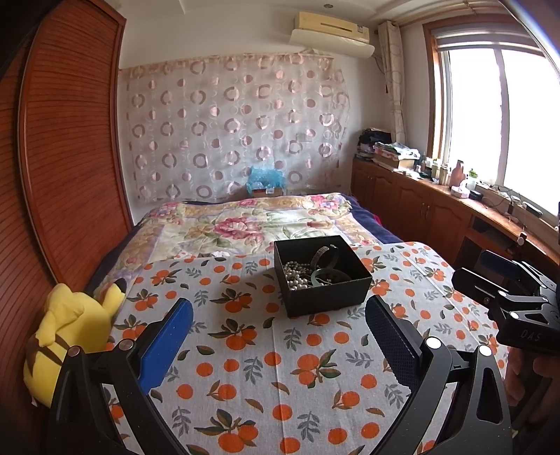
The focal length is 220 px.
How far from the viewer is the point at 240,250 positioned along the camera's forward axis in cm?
96.4

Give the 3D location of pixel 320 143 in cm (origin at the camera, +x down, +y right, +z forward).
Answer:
(-96.6, 41.5, 202.9)

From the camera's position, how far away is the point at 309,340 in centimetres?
26.5

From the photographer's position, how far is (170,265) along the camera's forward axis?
397 mm

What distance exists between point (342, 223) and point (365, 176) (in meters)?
1.09

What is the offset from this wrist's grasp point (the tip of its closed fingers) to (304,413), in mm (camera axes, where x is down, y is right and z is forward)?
(155, 27, 45)

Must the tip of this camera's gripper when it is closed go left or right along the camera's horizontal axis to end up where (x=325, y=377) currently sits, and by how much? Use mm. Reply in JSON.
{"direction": "right", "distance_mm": 55}

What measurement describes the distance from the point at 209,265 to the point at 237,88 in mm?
1921

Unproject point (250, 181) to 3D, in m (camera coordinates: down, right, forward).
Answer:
(-0.571, -0.297, 2.093)

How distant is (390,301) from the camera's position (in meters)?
0.32

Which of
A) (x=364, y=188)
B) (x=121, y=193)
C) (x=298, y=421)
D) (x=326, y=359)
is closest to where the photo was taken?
(x=298, y=421)

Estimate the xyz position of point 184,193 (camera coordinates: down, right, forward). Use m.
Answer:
(-0.453, -0.963, 2.001)

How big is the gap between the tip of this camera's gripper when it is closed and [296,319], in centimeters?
18.8

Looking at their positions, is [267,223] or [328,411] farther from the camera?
[267,223]

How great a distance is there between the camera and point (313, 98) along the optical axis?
1.79 meters

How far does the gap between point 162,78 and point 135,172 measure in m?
0.98

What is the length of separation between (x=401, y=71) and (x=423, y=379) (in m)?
2.52

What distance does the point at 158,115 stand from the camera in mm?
1567

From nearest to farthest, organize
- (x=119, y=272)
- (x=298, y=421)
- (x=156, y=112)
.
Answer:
1. (x=298, y=421)
2. (x=119, y=272)
3. (x=156, y=112)

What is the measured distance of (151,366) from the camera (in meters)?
0.06

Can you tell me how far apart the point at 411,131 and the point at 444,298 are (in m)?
2.08

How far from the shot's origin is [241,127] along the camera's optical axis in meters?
1.84

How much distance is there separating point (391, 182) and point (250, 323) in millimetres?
1801

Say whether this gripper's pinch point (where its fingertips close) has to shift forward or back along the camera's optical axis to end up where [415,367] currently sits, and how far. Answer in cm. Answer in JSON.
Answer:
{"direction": "back", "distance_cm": 7.4}

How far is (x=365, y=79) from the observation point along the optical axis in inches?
69.32

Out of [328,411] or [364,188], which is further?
[364,188]

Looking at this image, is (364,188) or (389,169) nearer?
(389,169)
